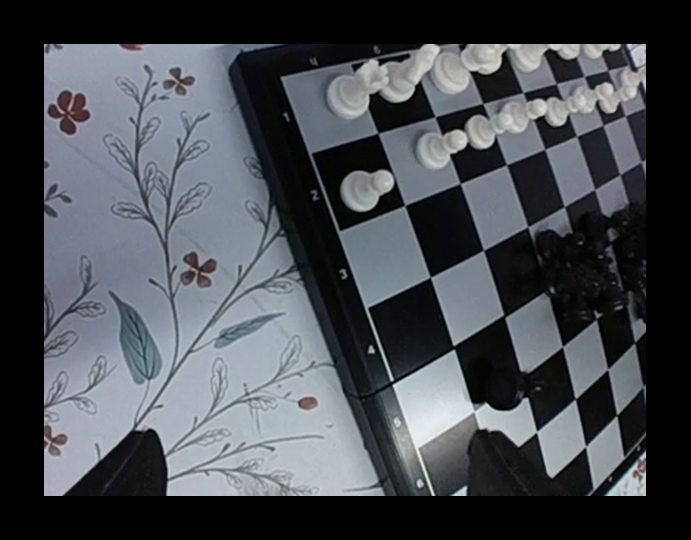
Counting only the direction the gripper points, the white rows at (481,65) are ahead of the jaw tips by 0.17 m.
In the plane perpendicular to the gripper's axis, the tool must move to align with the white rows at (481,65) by 0.08 m right and 0.05 m up.
